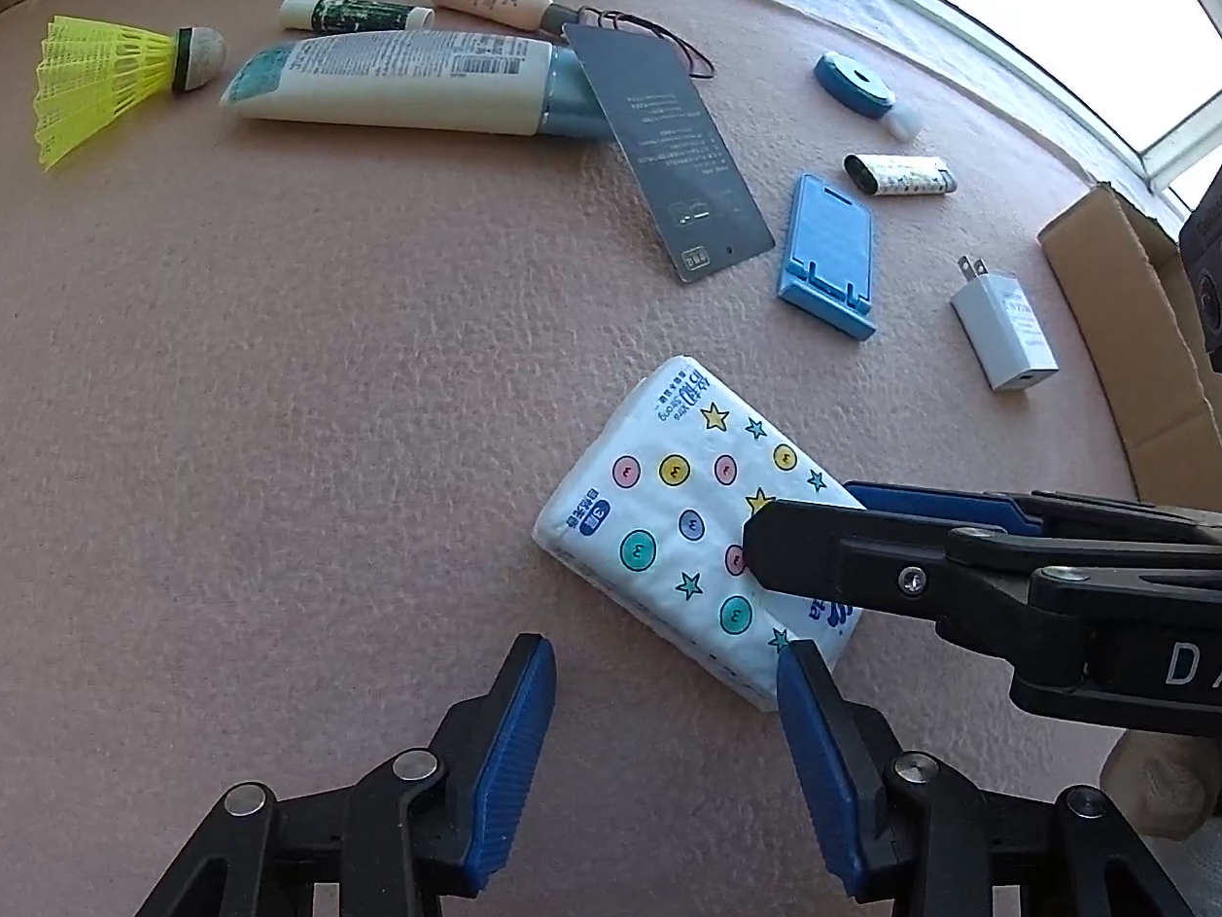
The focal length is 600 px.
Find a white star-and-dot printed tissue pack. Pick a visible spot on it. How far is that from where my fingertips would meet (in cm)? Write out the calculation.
Where the fingertips would meet: at (665, 649), depth ~ 13.1 cm
White star-and-dot printed tissue pack: at (697, 544), depth ~ 12.5 cm
Forward = object depth - fingertip depth = 12.5 - 13.1 = -0.6 cm
Right of the fingertips ~ 0.7 cm
Down from the fingertips ~ -2.4 cm
Straight-line distance = sqrt(forward**2 + right**2 + down**2) = sqrt((-0.6)**2 + 0.7**2 + (-2.4)**2) = 2.6 cm
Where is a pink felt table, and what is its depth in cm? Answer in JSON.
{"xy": [273, 411], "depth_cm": 12.3}
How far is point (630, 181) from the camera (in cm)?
18.7
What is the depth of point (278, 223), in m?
0.14
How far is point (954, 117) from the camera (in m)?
0.33
